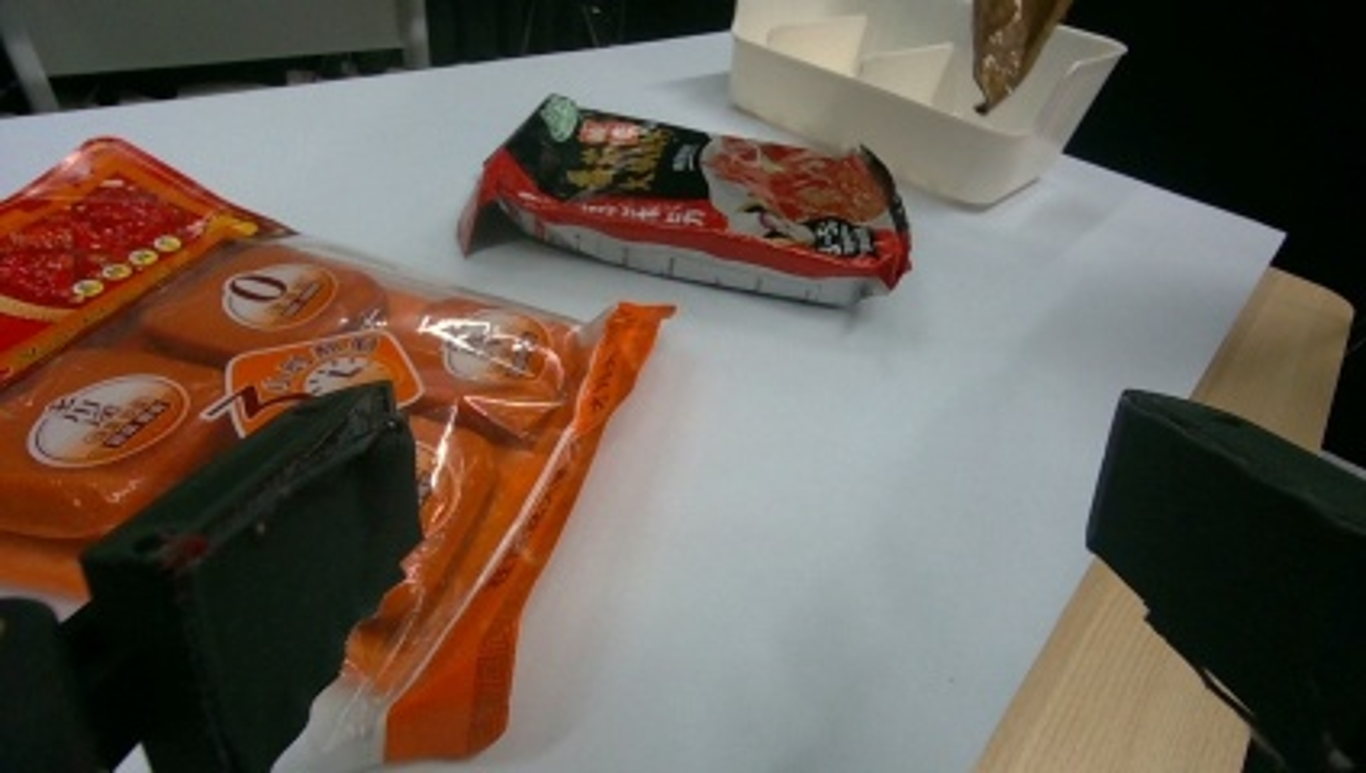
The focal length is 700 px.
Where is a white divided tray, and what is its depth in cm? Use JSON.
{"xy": [897, 104], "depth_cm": 42.8}
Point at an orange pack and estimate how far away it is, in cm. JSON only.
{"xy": [191, 317], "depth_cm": 22.2}
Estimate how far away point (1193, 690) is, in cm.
20.1
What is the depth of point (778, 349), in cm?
29.3
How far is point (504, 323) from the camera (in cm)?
23.6
